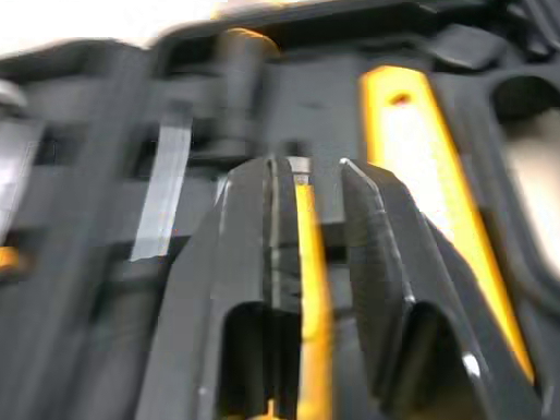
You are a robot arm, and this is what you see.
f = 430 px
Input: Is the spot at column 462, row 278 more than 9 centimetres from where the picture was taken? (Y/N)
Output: N.
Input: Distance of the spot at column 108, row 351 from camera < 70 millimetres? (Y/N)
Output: N.
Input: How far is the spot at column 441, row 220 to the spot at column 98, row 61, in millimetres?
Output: 188 millimetres.
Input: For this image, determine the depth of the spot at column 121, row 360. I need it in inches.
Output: 5.3 inches.
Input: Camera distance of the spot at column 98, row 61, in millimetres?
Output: 222 millimetres.
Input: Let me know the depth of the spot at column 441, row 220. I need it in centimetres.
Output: 13.6 centimetres.
